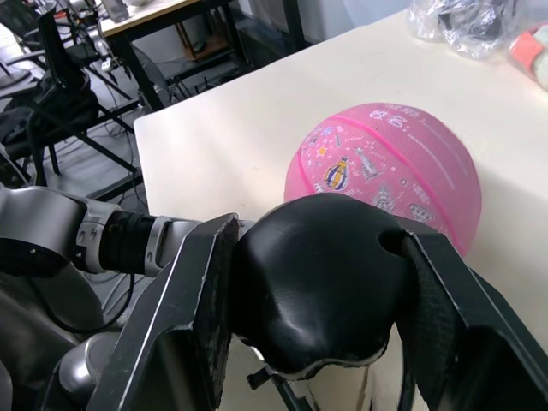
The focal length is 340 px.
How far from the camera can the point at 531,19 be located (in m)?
0.573

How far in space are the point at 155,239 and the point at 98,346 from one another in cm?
20.5

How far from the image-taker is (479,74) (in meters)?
0.569

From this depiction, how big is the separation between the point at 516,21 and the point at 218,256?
2.404 ft

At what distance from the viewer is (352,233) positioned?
78 mm

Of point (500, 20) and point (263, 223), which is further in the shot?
point (500, 20)

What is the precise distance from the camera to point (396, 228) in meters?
0.082

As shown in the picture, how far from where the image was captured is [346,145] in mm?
269

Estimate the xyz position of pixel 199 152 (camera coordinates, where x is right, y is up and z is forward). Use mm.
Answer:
(-137, 90, 621)

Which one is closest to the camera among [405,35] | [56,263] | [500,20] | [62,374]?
[56,263]

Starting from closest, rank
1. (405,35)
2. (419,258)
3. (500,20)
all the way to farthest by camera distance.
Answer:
(419,258) < (500,20) < (405,35)

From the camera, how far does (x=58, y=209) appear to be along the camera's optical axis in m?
0.309

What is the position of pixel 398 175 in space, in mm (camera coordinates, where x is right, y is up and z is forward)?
(92, 19, 249)

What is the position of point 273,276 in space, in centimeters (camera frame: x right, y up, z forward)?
(0.0, -1.6, 7.4)

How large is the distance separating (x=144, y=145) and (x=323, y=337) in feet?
2.304

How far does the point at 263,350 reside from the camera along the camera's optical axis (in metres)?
0.072

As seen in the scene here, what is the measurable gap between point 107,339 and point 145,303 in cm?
43.8

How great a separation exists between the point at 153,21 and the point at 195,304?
4.967 feet

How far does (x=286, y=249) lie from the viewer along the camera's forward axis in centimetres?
7.7

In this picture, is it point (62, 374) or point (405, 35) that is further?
point (405, 35)

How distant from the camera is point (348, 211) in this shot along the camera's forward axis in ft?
0.277
